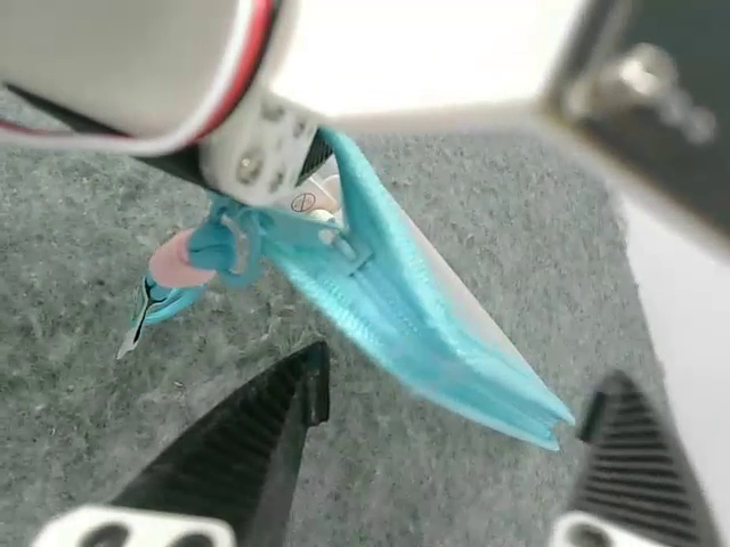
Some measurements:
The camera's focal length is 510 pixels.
From where the picture was taken, point x=175, y=123 is about seven centimetres away.
The range from the camera to point x=540, y=458 is thirty-six centimetres.
The direct distance between point x=181, y=495 and point x=358, y=449 works out to twenty-two centimetres.
From the viewpoint of this photo, point x=181, y=495 is eight centimetres away.
Relative to the camera, point x=405, y=156 sits at a depth of thirty-four centimetres.
The vector from point x=276, y=320 to point x=405, y=156 has a length of fourteen centimetres.
Going straight from point x=175, y=123 to point x=432, y=433 covers twenty-eight centimetres.
The photo places point x=432, y=433 at a depth of thirty-two centimetres.
